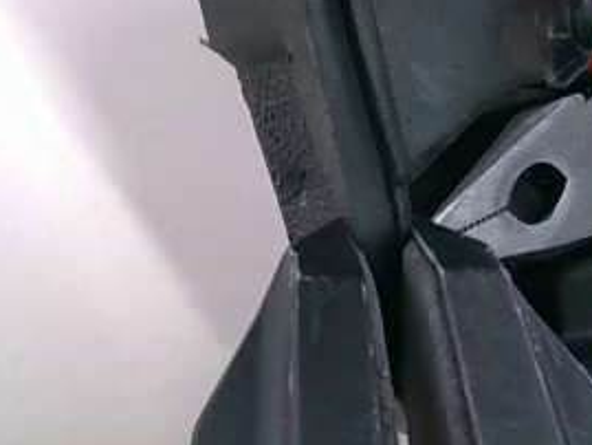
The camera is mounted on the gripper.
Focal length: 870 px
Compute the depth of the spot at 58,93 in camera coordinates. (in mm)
187 mm
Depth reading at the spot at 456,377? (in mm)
71 mm
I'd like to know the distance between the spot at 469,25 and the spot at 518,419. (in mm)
58 mm
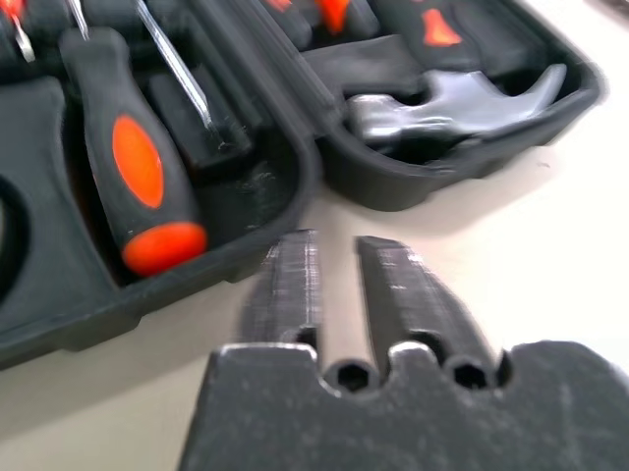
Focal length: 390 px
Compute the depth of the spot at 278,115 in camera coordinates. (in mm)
126 mm
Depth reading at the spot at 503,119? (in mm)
151 mm
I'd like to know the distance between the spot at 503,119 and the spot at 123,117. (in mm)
138 mm
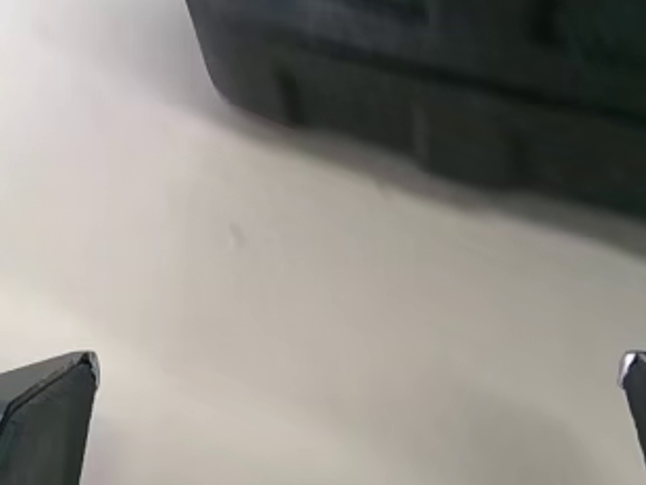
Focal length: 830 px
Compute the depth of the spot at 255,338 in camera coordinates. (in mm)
129 mm
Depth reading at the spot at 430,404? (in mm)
115 mm
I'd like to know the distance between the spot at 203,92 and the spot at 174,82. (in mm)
7 mm
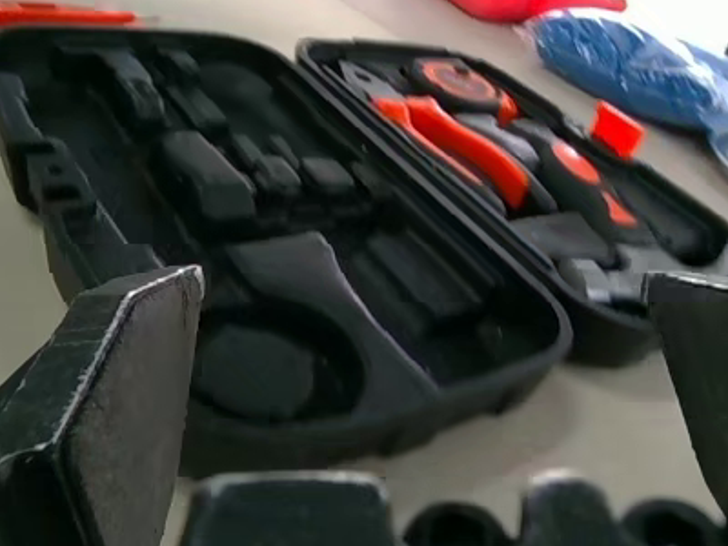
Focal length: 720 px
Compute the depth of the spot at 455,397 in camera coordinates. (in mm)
200 mm
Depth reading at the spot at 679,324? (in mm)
92 mm
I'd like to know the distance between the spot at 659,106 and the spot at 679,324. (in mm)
474 mm
